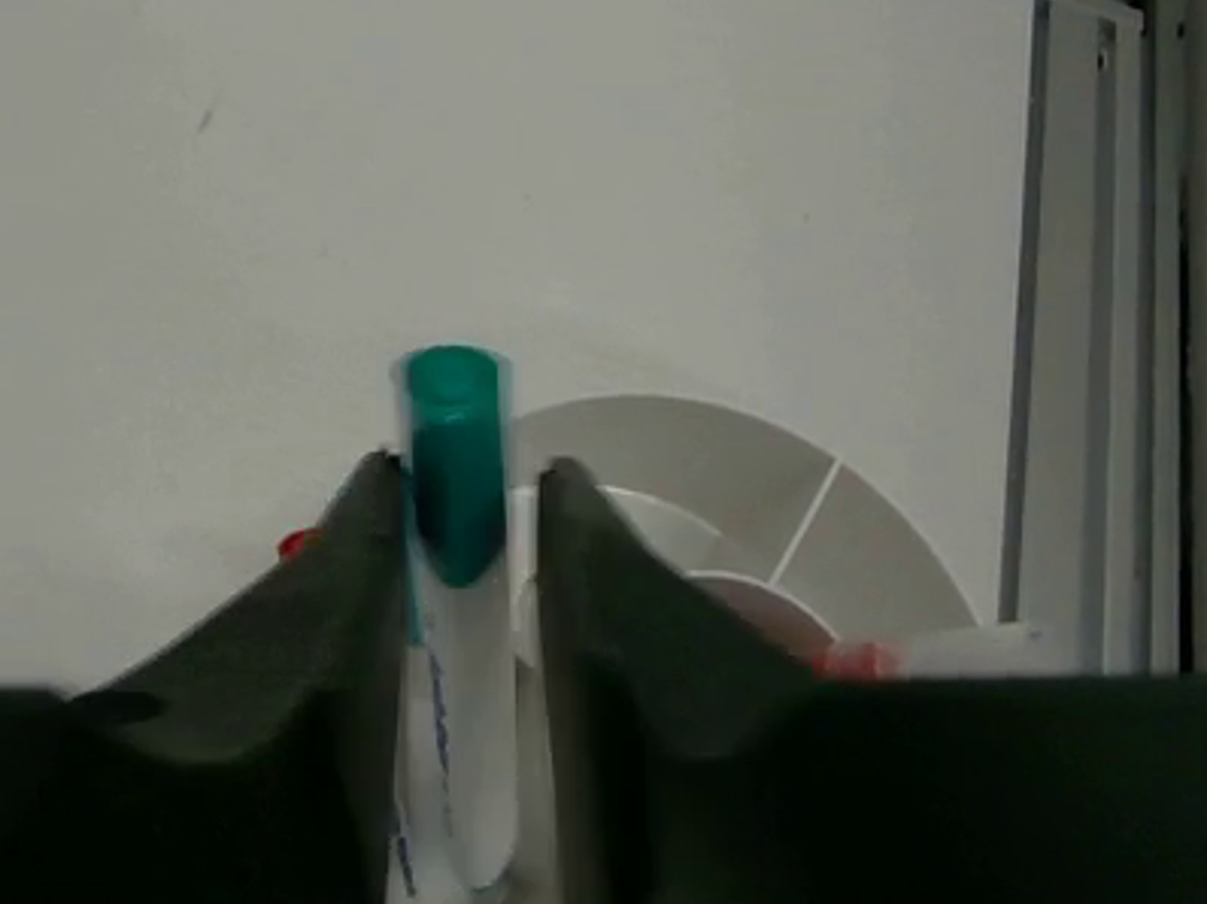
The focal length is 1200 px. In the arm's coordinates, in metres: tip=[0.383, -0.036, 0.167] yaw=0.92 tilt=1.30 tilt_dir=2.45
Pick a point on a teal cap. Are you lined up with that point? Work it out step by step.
Teal cap: at (453, 462)
Spot straight below the gripper: (472, 491)
Gap right in the picture ~ -0.004 m
Gap up in the picture ~ -0.001 m
Picture right, in the arm's axes = (cos(yaw), sin(yaw)) = (cos(0.92), sin(0.92)) = (0.606, 0.796)
Picture up, in the arm's axes = (-sin(yaw), cos(yaw)) = (-0.796, 0.606)
Move = gap right * picture right + gap up * picture up = -0.004 * (0.606, 0.796) + (-0.001) * (-0.796, 0.606) = (-0.002, -0.004) m
Target = tip + move = (0.383, -0.036) + (-0.002, -0.004) = (0.381, -0.040) m
Length of the move = sqrt((-0.002)**2 + (-0.004)**2) = 0.004 m
Lined up (within 0.02 m)? 0.004 < 0.02, so yes
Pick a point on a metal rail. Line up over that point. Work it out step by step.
Metal rail: at (1081, 183)
Spot straight below the gripper: (472, 491)
Gap right in the picture ~ 0.254 m
Gap up in the picture ~ 0.183 m
Picture right, in the arm's axes = (cos(yaw), sin(yaw)) = (cos(0.92), sin(0.92)) = (0.606, 0.796)
Picture up, in the arm's axes = (-sin(yaw), cos(yaw)) = (-0.796, 0.606)
Move = gap right * picture right + gap up * picture up = 0.254 * (0.606, 0.796) + 0.183 * (-0.796, 0.606) = (0.008, 0.313) m
Target = tip + move = (0.383, -0.036) + (0.008, 0.313) = (0.391, 0.277) m
Length of the move = sqrt(0.008**2 + 0.313**2) = 0.313 m
Lined up already (within 0.02 m)? 0.313 >= 0.02, so no
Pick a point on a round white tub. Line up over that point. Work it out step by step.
Round white tub: at (732, 456)
Spot straight below the gripper: (472, 491)
Gap right in the picture ~ 0.078 m
Gap up in the picture ~ 0.044 m
Picture right, in the arm's axes = (cos(yaw), sin(yaw)) = (cos(0.92), sin(0.92)) = (0.606, 0.796)
Picture up, in the arm's axes = (-sin(yaw), cos(yaw)) = (-0.796, 0.606)
Move = gap right * picture right + gap up * picture up = 0.078 * (0.606, 0.796) + 0.044 * (-0.796, 0.606) = (0.012, 0.089) m
Target = tip + move = (0.383, -0.036) + (0.012, 0.089) = (0.395, 0.053) m
Length of the move = sqrt(0.012**2 + 0.089**2) = 0.090 m
Lined up already (within 0.02 m)? 0.090 >= 0.02, so no
